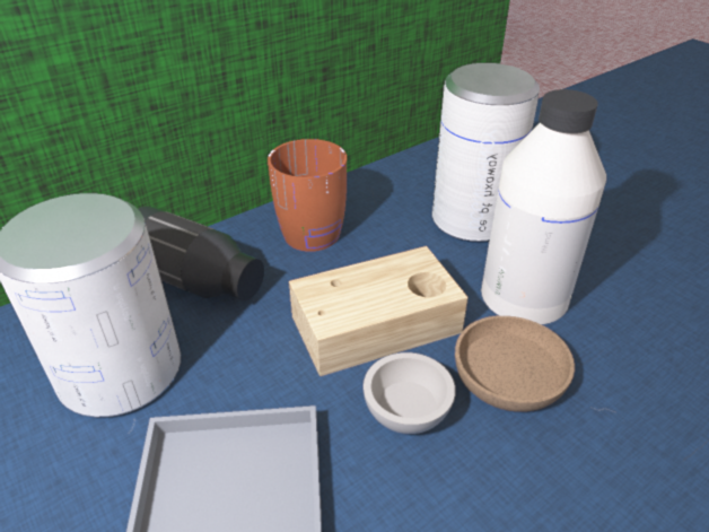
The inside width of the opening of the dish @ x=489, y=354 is 7 cm.
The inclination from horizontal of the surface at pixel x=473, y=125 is 90 deg.
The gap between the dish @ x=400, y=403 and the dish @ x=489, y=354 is 1 cm.
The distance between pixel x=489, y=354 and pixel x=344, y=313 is 10 cm.
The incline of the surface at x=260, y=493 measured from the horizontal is 0 deg.
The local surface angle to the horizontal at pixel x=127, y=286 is 90 deg.
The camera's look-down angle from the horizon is 39 deg.
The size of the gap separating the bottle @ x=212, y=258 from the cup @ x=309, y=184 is 4 cm.
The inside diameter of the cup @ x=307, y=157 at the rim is 5 cm.
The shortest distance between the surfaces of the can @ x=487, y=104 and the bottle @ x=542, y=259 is 3 cm.
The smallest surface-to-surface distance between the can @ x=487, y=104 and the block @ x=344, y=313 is 6 cm.
